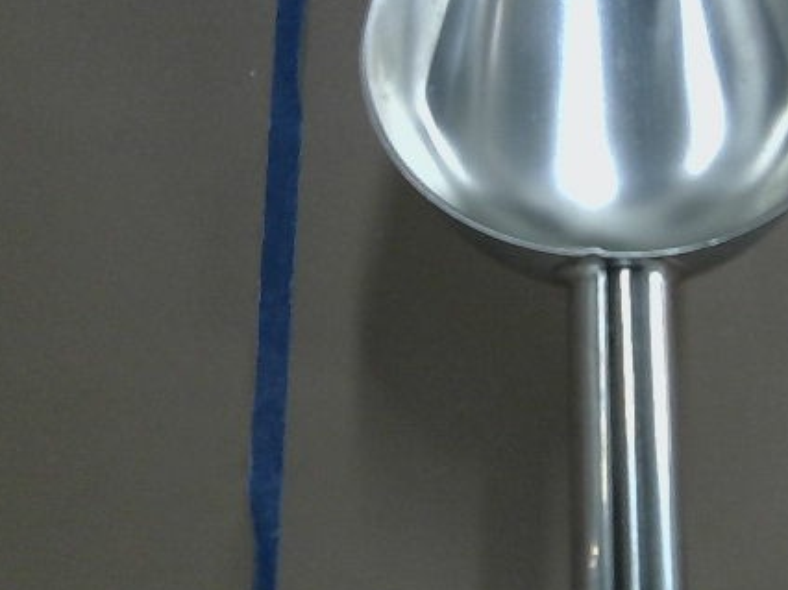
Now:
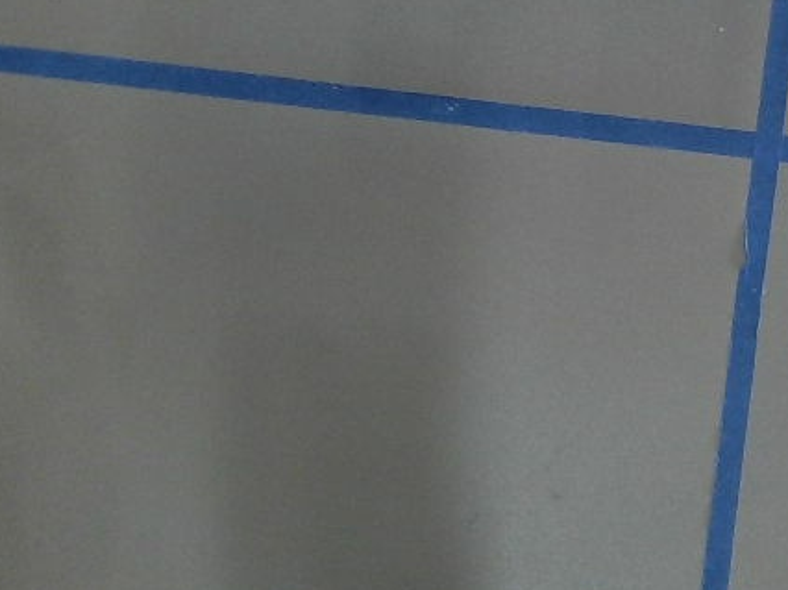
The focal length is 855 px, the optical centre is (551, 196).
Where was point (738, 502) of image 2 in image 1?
out of view
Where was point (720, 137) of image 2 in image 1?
out of view
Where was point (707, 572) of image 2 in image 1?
out of view
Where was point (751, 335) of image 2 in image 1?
out of view
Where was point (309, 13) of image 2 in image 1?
out of view
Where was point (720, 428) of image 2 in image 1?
out of view
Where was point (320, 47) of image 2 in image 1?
out of view
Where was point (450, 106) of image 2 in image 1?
out of view
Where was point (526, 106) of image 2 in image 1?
out of view
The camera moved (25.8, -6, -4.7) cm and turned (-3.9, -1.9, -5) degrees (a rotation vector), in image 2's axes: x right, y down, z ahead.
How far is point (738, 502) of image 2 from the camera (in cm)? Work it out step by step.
Same point in image 1: out of view, so can't triangulate
Depth by eye: about 32.0 cm
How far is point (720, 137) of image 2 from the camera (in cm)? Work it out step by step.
Same point in image 1: out of view, so can't triangulate
Depth by eye: about 31.8 cm
